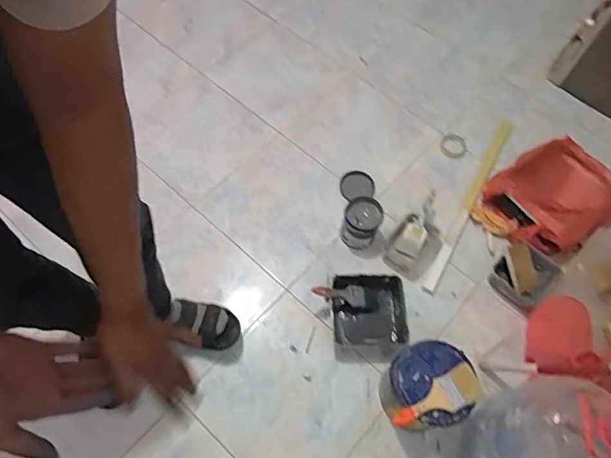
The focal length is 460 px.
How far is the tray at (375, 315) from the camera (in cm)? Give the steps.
Opposite edges: (332, 311), (405, 311)
Real size parallel to the image plane ≈ 20.3 cm
Size in the image = 405 − 332 = 73 px
Distance = focal length × real size ÷ size in the image = 460 × 20.3 ÷ 73 = 127.9 cm
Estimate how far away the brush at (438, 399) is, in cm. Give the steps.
Opposite edges: (382, 406), (483, 391)
Real size parallel to the image plane ≈ 22.0 cm
Size in the image = √((483 − 382)² + (406 − 391)²) = 102 px
Distance = focal length × real size ÷ size in the image = 460 × 22.0 ÷ 102 = 99.2 cm
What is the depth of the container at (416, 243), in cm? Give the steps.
Opposite edges: (429, 222), (396, 271)
Real size parallel to the image plane ≈ 17.9 cm
Size in the image = √((429 − 396)² + (271 − 222)²) = 59 px
Distance = focal length × real size ÷ size in the image = 460 × 17.9 ÷ 59 = 139.6 cm
